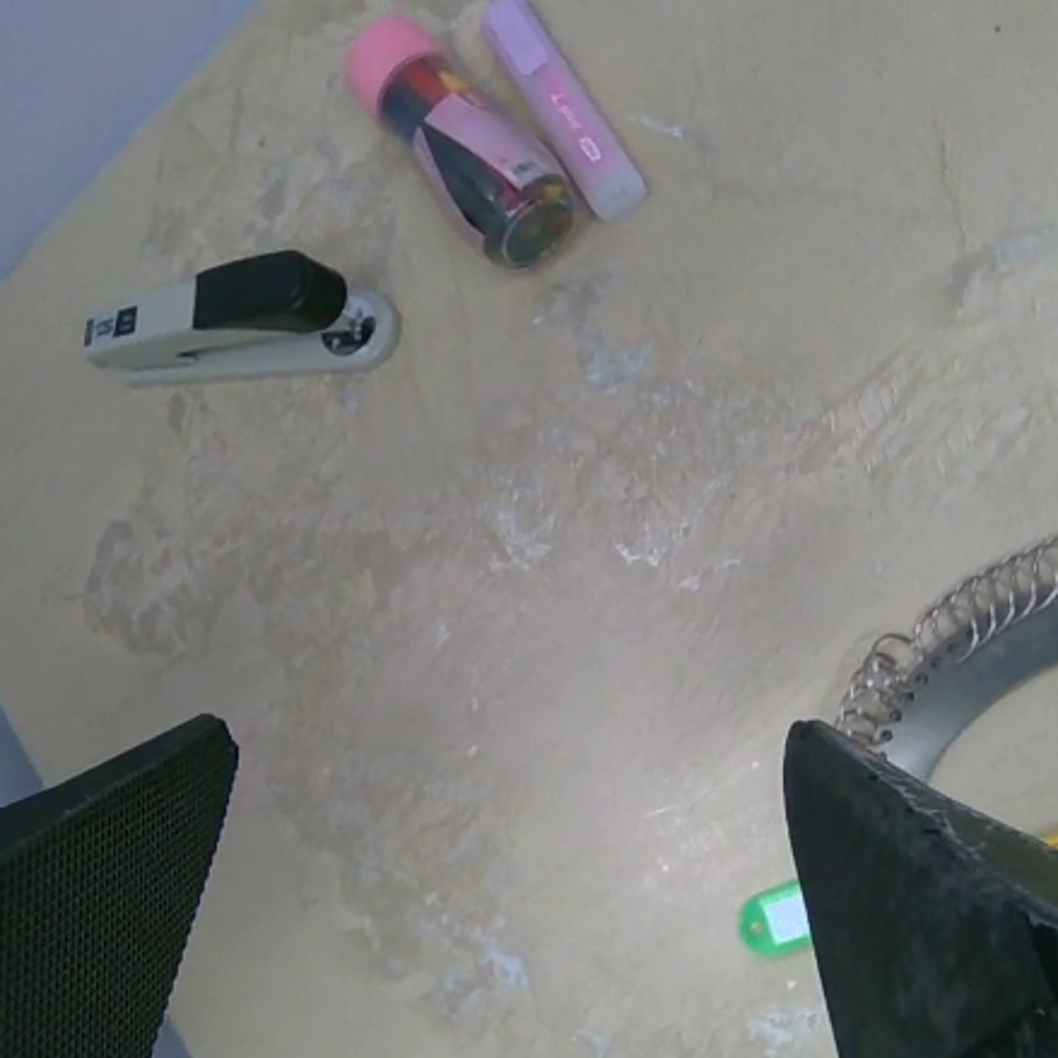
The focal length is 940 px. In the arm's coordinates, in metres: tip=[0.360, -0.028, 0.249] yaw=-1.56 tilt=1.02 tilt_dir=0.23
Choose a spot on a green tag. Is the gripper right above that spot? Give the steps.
Green tag: pixel (774, 919)
Going straight down, the gripper lands at: (733, 730)
Offset right in the image: about 0.013 m
Offset up in the image: about -0.070 m
Image right, in the arm's axes = (cos(yaw), sin(yaw)) = (cos(-1.56), sin(-1.56)) = (0.011, -1.000)
Image up, in the arm's axes = (-sin(yaw), cos(yaw)) = (1.000, 0.011)
Move = offset right * image right + offset up * image up = 0.013 * (0.011, -1.000) + (-0.070) * (1.000, 0.011) = (-0.070, -0.014) m
New position = tip + move = (0.360, -0.028) + (-0.070, -0.014) = (0.290, -0.042) m
Length of the move = sqrt((-0.070)^2 + (-0.014)^2) = 0.071 m
Lined up (within 0.02 m)? 0.071 >= 0.02, so no
